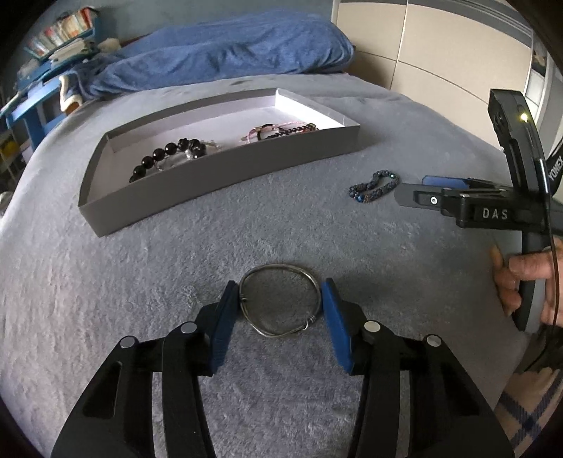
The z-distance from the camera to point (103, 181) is 17.3cm.
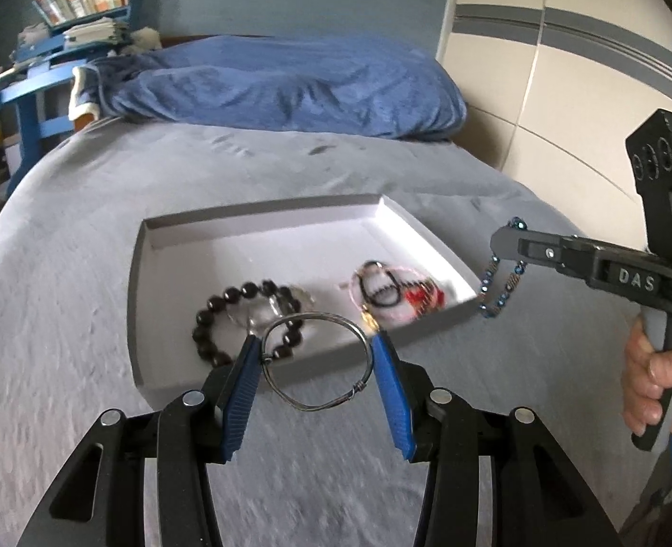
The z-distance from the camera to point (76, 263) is 22.1cm.
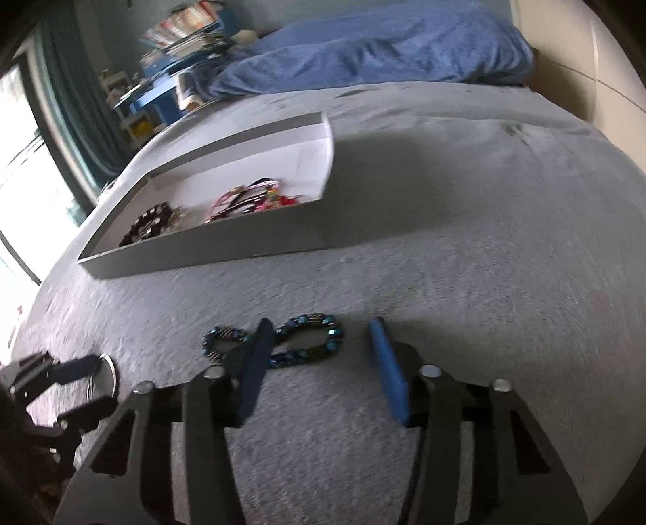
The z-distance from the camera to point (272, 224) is 14.3cm.
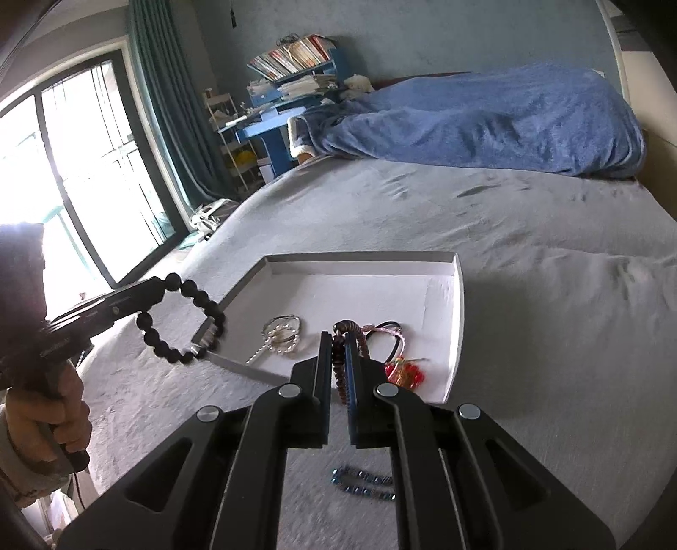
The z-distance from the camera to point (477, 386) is 19.1cm.
